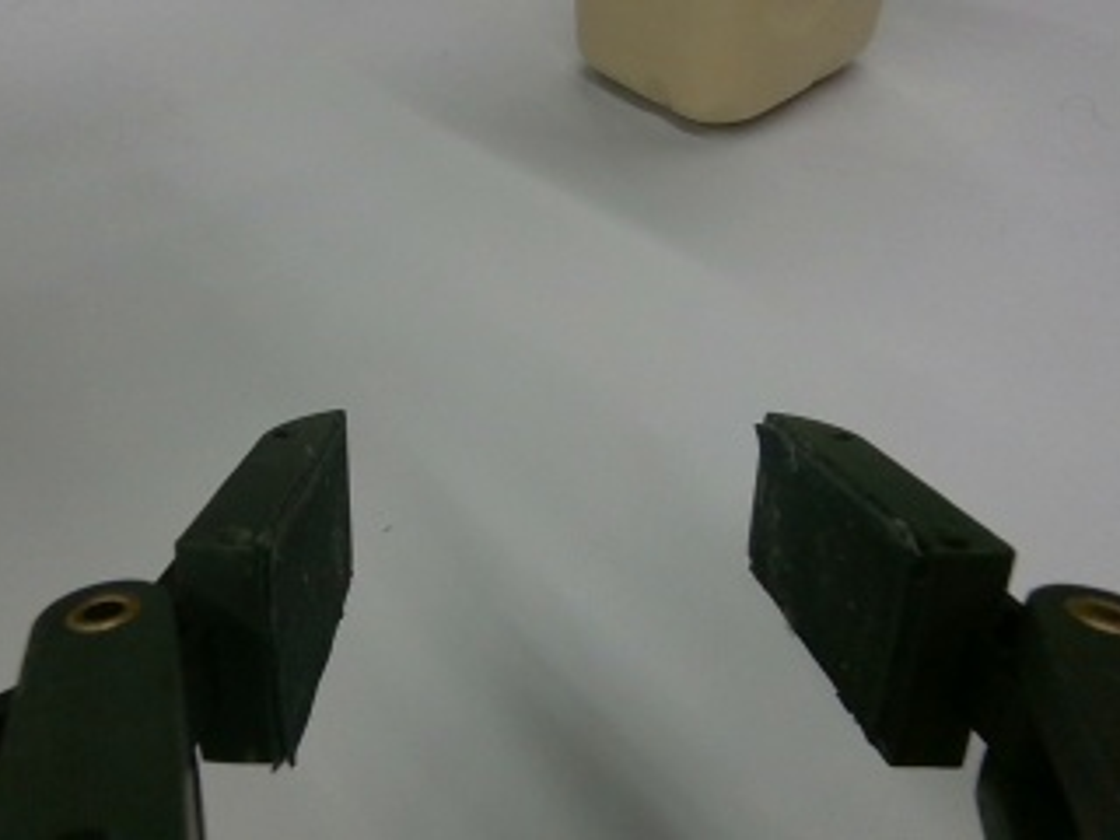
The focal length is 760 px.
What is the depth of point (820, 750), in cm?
13.2
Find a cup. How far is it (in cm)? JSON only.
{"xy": [726, 54], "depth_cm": 22.0}
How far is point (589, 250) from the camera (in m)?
0.220
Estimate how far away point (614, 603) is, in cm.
15.3
